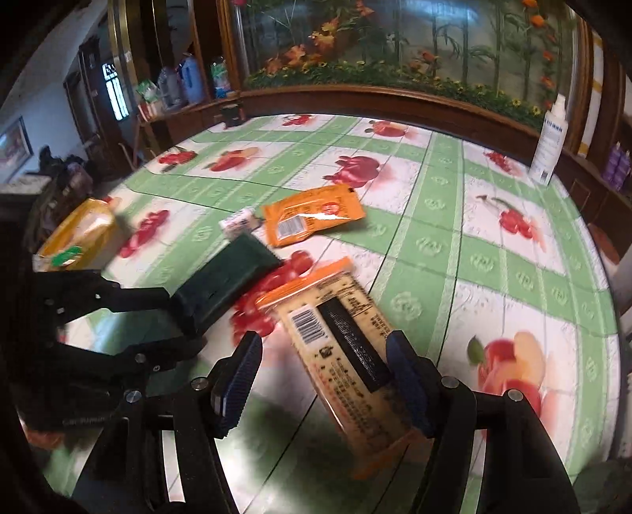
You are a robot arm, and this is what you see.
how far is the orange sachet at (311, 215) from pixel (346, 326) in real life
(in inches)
4.2 inches

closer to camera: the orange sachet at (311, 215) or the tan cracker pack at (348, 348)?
the tan cracker pack

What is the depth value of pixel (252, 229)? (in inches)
8.5 inches

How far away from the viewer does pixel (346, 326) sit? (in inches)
5.2 inches

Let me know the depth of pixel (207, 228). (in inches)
9.1 inches

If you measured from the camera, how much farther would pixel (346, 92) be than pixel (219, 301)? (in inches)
28.8 inches

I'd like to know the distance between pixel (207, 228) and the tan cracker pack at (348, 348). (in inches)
7.5 inches

